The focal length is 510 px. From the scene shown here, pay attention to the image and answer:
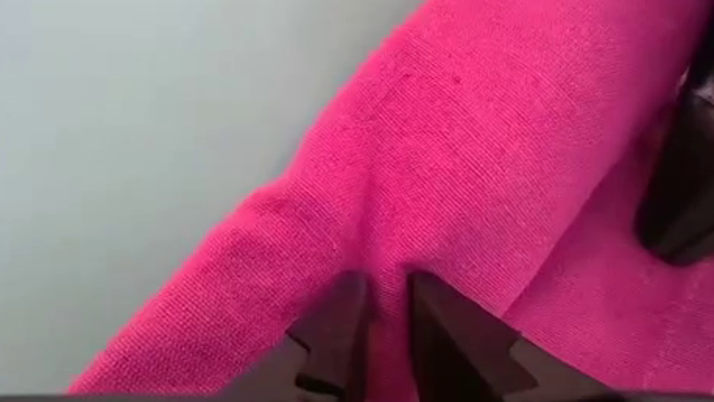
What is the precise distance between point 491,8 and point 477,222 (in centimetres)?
4.9

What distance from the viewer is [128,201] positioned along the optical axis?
10.8 cm

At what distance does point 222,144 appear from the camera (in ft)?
0.377

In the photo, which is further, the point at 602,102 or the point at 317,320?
the point at 602,102

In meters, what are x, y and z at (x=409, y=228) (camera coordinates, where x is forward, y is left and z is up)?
(0.105, -0.011, -0.006)

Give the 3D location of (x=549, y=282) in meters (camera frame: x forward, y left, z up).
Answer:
(0.123, -0.046, -0.020)

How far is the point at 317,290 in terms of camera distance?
102mm

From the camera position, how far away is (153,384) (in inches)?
3.60

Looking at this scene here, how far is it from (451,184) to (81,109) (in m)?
0.084

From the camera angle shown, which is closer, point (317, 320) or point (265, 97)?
point (317, 320)

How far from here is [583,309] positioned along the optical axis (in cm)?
12.3

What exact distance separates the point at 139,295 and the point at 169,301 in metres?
0.015

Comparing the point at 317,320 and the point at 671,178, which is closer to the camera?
the point at 317,320

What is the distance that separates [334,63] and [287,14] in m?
0.017

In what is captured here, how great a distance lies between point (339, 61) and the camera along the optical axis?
0.410ft

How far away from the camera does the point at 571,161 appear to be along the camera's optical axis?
4.47 inches

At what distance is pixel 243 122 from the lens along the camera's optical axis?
117 millimetres

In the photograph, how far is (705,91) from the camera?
0.122 meters

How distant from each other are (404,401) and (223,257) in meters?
0.048

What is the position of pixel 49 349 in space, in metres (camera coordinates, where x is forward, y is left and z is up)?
(0.099, 0.063, -0.030)

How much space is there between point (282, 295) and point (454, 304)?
1.34 inches
